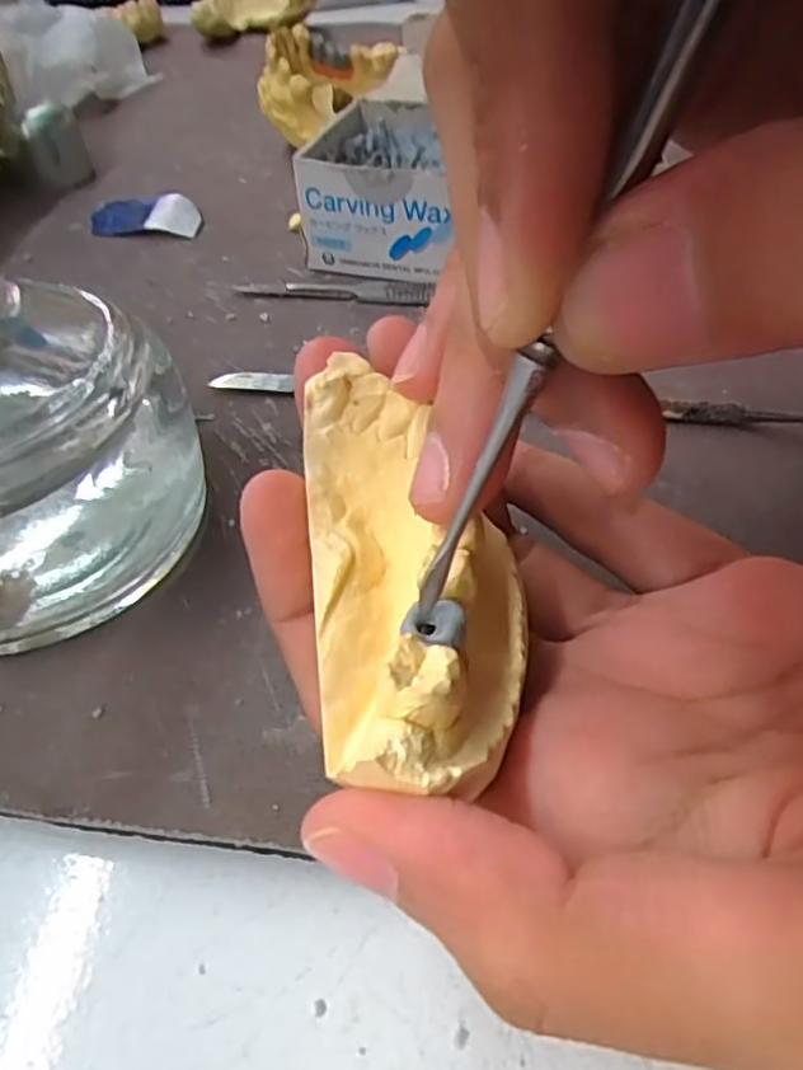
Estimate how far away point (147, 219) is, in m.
0.262
